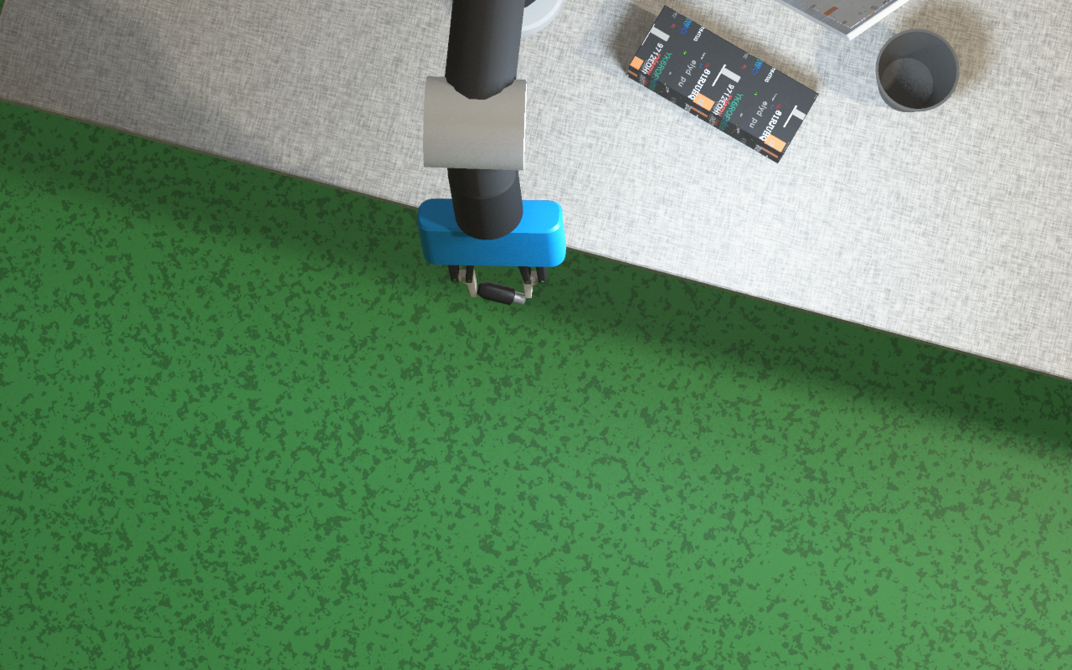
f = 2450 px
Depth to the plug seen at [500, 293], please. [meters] around 2.52 m
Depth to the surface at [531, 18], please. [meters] around 2.63 m
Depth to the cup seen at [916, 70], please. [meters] around 2.66 m
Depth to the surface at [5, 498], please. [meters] around 3.51 m
